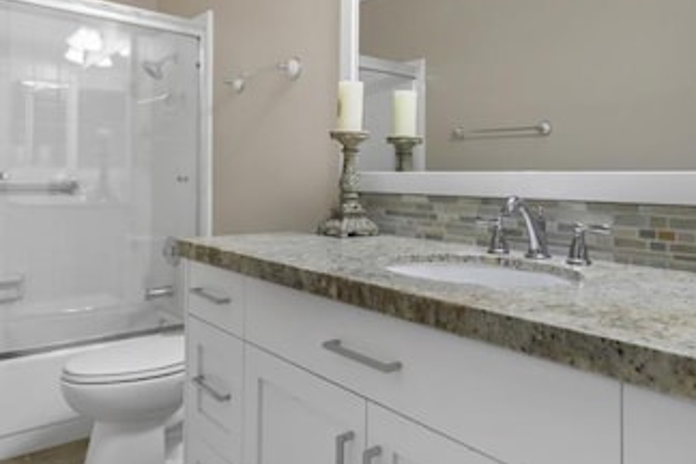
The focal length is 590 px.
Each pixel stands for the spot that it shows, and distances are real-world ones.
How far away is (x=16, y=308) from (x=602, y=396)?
2469 millimetres

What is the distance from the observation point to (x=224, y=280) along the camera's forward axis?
1.36m

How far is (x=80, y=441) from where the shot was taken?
236cm

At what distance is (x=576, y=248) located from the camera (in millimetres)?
1180

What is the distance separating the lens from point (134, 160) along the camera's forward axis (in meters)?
2.78

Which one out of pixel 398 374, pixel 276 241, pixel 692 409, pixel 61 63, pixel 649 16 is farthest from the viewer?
pixel 61 63

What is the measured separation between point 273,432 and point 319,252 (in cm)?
37

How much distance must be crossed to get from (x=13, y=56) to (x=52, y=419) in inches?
57.9

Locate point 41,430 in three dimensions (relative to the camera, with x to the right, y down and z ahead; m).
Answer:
(-1.10, 0.71, 2.29)

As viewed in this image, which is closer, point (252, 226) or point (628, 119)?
point (628, 119)

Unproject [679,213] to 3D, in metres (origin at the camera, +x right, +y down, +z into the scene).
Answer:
(0.63, -0.04, 1.10)

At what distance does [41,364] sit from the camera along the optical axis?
232 cm

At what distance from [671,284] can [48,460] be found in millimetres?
2129

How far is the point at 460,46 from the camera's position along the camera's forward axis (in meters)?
1.50

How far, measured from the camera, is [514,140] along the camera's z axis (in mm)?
1388

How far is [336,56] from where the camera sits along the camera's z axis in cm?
187

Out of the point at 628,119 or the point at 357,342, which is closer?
the point at 357,342

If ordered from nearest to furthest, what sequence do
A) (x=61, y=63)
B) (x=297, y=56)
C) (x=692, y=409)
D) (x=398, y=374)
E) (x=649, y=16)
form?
1. (x=692, y=409)
2. (x=398, y=374)
3. (x=649, y=16)
4. (x=297, y=56)
5. (x=61, y=63)

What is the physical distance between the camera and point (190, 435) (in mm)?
1526

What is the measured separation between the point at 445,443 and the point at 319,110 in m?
1.37

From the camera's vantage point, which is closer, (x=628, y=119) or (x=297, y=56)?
(x=628, y=119)

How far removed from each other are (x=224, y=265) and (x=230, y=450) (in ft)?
1.30

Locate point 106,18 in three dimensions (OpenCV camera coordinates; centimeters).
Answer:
(-104, -93, 255)
